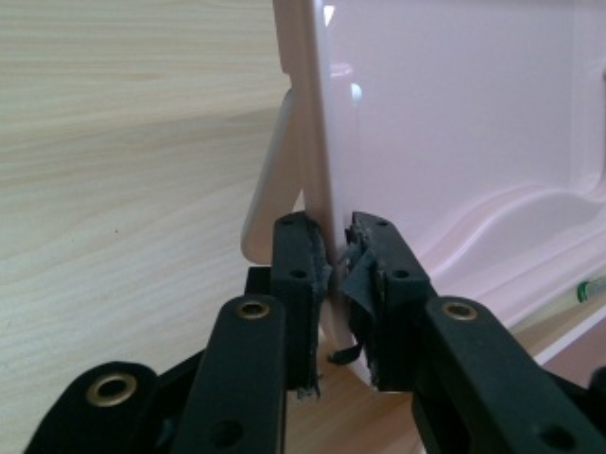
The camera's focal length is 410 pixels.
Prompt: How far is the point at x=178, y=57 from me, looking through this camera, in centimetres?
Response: Approximately 34.5 cm

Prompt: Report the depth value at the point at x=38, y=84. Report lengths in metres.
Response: Approximately 0.281 m

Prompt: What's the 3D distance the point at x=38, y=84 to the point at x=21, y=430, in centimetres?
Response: Approximately 22.4 cm

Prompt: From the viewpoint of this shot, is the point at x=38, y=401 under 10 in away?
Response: Yes

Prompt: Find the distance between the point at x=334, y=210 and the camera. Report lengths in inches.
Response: Approximately 4.1 in

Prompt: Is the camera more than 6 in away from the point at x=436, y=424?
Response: No

